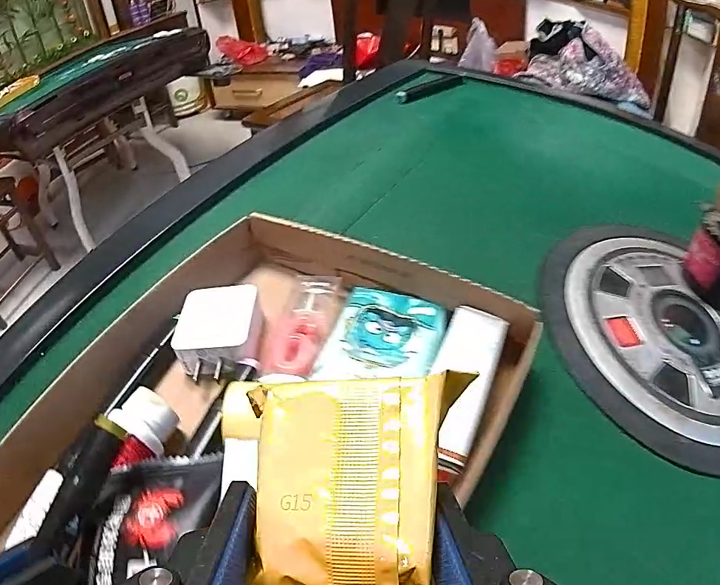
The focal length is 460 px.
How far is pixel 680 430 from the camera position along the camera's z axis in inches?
8.09

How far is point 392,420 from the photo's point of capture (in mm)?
101

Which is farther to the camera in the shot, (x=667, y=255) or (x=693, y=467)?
(x=667, y=255)

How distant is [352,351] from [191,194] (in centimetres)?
26.3

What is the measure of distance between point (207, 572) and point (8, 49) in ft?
10.624

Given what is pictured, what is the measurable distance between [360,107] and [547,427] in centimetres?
45.9

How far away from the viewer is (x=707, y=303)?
0.906 feet

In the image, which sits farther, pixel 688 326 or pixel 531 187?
pixel 531 187

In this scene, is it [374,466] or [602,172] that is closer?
[374,466]

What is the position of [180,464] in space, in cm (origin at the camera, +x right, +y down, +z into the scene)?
(-7.1, 6.6, 15.9)

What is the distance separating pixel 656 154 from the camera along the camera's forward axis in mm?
468

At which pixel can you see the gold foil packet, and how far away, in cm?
(350, 499), 9.0 cm

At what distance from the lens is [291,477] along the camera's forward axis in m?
0.095

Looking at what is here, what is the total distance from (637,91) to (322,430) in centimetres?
205.9

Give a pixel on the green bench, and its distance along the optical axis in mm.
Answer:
(600,566), 159 mm

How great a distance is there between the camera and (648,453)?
0.651ft

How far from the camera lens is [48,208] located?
192.6 centimetres

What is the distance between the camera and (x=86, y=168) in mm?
2384

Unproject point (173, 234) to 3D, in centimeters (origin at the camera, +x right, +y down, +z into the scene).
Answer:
(-15.9, -5.5, 37.0)
